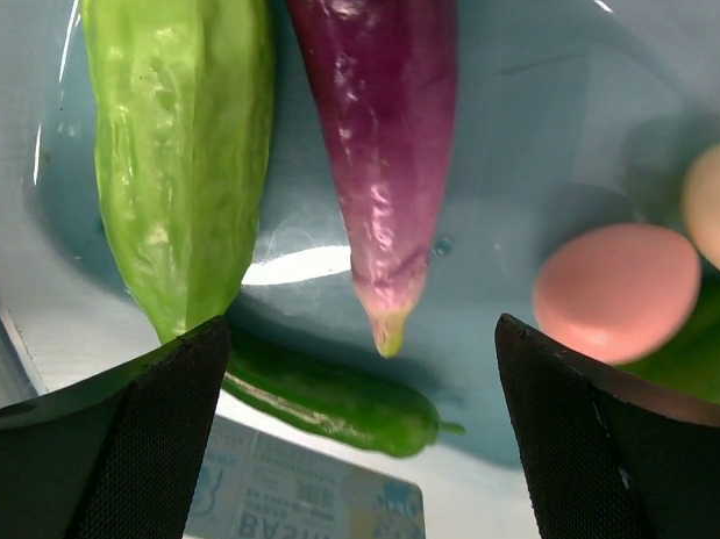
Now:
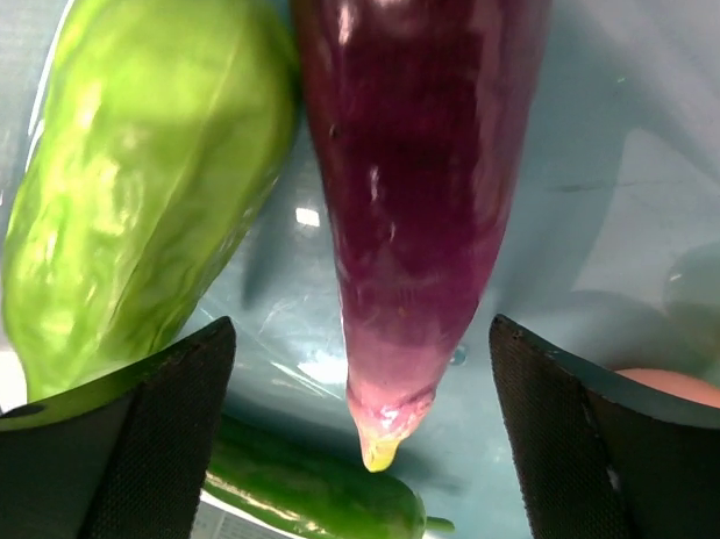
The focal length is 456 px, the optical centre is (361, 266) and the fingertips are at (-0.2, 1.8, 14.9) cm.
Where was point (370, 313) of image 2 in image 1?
[358, 173]
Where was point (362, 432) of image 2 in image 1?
[371, 314]
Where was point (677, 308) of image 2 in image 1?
[628, 184]
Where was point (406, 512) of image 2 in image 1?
[422, 411]
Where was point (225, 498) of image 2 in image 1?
[256, 405]
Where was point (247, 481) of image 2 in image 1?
[277, 386]
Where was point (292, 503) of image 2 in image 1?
[321, 406]
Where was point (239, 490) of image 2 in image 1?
[269, 396]
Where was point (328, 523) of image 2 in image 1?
[354, 421]
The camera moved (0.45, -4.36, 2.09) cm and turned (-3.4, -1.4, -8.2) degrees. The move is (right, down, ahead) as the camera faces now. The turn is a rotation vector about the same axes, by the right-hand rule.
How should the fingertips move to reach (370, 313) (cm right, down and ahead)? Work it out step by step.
Match in image 1: (358, 173)
Lens distortion: small
With the camera's turn undone = (358, 173) rotated by (3.4, 1.4, 8.2) degrees = (385, 146)
Shift in y = 146 - 313 = -167 px
Pixels from centre = 146 - 266 = -120 px
Depth = (focal length * move down - pixels from centre * move ahead) / shift = (456 * (-4.36) - (-120) * 2.09) / (-167) = (-1988.16 - (-250.8)) / (-167) = -1737.36 / (-167) = 10.4 cm
Right of the camera = (x - centre x) * depth / focal length = (370 - 361) * 10.4 / 456 = 0.2 cm
Down from the camera = (y - centre y) * depth / focal length = (313 - 266) * 10.4 / 456 = 1.1 cm
From the fingertips = (right, down, depth) - fingertips = (0.2, 1.1, 10.4) - (-0.2, 1.8, 14.9) = (0.4, -0.7, -4.5) cm
Between the fingers? no
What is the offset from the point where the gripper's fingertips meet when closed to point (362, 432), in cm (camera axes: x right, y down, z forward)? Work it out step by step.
Match in image 1: (371, 314)
Lens distortion: small
With the camera's turn undone = (371, 314) rotated by (3.4, 1.4, 8.2) degrees = (377, 289)
Shift in y = 289 - 432 = -143 px
Pixels from centre = 289 - 266 = 23 px
Depth = (focal length * move down - pixels from centre * move ahead) / shift = (456 * (-4.36) - 23 * 2.09) / (-143) = (-1988.16 - 48.07) / (-143) = -2036.23 / (-143) = 14.2 cm
Right of the camera = (x - centre x) * depth / focal length = (362 - 361) * 14.2 / 456 = 0.0 cm
Down from the camera = (y - centre y) * depth / focal length = (432 - 266) * 14.2 / 456 = 5.2 cm
From the fingertips = (right, down, depth) - fingertips = (0.0, 5.2, 14.2) - (-0.2, 1.8, 14.9) = (0.2, 3.4, -0.7) cm
Between the fingers? maybe
